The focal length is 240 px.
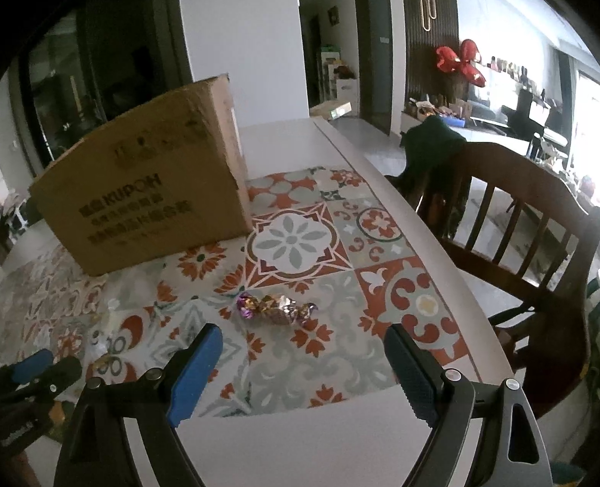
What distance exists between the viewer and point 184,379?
2.66 inches

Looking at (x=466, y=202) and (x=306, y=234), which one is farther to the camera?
(x=466, y=202)

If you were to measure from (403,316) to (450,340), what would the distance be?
0.04 metres

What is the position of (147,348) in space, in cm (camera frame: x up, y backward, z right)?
(-8.4, -15.0, -12.7)

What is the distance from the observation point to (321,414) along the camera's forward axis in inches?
4.48

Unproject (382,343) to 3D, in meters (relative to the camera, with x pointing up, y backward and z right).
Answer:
(-0.067, -0.143, 0.056)

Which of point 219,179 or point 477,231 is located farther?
point 477,231

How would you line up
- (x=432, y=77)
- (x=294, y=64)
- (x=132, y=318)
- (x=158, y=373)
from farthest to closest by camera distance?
(x=432, y=77)
(x=294, y=64)
(x=132, y=318)
(x=158, y=373)

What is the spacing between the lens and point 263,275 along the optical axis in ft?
0.64

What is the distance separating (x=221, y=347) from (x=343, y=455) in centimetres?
9.5

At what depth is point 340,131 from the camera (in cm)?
262.0

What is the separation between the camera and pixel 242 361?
0.470 ft

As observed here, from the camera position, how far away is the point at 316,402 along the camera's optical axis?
12.0 centimetres

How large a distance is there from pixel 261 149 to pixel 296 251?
0.27 m

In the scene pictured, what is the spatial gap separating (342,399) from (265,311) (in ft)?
0.25

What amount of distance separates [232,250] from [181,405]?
0.17 metres

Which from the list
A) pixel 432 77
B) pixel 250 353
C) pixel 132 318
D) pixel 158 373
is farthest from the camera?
pixel 432 77

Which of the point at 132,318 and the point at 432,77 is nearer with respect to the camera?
the point at 132,318

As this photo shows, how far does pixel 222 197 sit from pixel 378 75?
10.366ft

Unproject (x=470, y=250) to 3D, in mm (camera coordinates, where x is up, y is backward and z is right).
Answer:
(-6, -310, 277)

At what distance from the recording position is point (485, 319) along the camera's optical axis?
0.14 m

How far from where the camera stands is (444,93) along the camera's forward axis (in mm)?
1734

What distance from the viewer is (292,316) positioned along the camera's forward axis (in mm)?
157
